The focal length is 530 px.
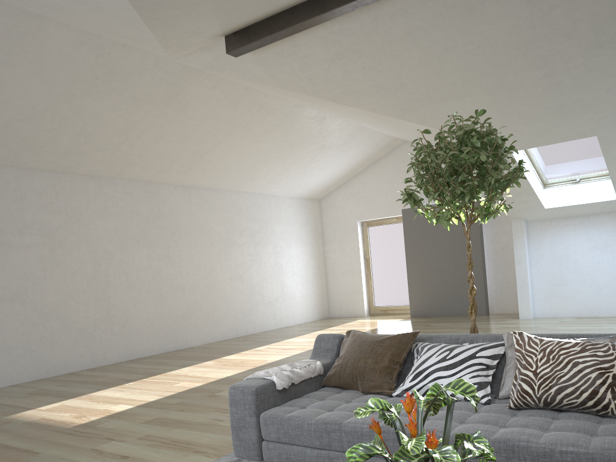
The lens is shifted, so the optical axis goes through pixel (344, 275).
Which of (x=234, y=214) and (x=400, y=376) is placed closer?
(x=400, y=376)

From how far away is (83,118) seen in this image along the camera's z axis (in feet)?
21.4

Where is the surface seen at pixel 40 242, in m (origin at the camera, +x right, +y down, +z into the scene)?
(-4.06, -0.43, 7.11)

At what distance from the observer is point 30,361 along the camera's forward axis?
22.7ft

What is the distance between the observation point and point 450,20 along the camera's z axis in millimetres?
5116

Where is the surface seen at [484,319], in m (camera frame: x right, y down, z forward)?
(2.51, 0.79, 9.61)

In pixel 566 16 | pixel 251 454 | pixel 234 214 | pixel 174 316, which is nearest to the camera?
pixel 251 454

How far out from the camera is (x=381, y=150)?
11.2 meters

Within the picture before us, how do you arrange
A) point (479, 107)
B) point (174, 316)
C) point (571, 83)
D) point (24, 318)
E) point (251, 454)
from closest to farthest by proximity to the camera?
point (251, 454) < point (571, 83) < point (479, 107) < point (24, 318) < point (174, 316)

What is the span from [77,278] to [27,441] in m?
3.90

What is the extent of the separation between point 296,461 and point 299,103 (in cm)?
640

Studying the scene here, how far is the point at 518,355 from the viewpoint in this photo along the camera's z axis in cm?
250

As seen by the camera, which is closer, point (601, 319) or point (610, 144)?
point (610, 144)

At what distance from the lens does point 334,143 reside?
9.99 metres

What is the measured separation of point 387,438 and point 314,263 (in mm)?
9952

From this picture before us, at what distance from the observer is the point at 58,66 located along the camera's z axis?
560cm

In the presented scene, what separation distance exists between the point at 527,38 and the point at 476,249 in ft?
17.6

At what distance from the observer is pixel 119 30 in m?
4.69

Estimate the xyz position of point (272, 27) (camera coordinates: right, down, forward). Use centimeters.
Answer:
(-71, -244, 527)

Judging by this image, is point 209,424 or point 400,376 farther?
point 209,424

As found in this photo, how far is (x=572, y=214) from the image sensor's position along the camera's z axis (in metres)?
8.67

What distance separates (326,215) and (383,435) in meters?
10.3

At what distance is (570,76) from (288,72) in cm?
309
